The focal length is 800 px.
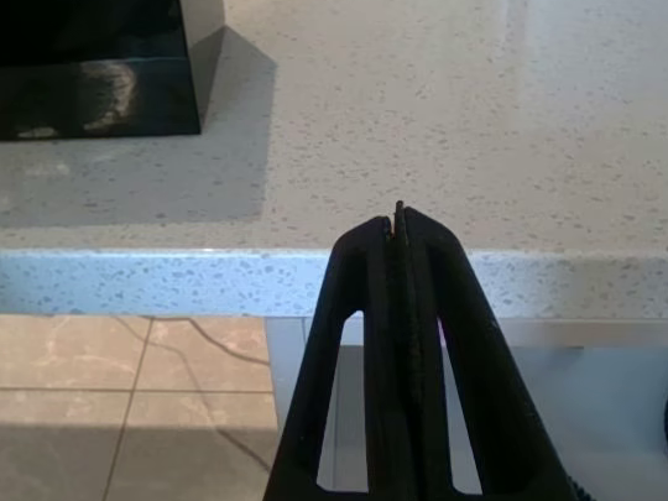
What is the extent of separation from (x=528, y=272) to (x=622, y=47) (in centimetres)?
18.9

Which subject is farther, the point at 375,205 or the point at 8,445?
the point at 8,445

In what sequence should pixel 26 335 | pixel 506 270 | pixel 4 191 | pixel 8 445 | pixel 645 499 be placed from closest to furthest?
pixel 506 270
pixel 4 191
pixel 645 499
pixel 8 445
pixel 26 335

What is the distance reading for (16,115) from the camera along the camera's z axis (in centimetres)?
38.7

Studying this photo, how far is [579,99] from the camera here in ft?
1.327

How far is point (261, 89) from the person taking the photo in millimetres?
423

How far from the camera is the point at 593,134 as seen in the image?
1.253ft

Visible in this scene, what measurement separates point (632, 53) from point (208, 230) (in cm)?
25.8

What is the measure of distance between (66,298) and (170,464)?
0.999 metres

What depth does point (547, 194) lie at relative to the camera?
34.9 centimetres

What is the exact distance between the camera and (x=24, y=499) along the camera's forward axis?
48.92 inches

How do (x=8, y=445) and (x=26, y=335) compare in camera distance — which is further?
(x=26, y=335)

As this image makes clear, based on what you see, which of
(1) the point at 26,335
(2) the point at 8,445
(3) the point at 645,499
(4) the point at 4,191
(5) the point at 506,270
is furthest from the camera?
(1) the point at 26,335

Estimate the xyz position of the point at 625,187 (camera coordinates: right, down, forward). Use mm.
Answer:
(128, -28, 352)

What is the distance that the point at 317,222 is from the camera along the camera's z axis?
0.341 metres

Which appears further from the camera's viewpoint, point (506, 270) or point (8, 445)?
point (8, 445)

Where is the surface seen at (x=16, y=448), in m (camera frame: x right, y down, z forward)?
(-0.528, 0.329, 1.308)

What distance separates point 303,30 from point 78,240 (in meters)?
0.202

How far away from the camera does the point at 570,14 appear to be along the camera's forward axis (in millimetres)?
472

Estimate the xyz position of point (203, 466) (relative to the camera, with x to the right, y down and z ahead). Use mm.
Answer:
(-211, 349, 1272)

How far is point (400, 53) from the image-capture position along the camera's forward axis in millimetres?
444

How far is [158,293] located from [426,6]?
0.843ft

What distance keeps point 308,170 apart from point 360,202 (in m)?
0.034
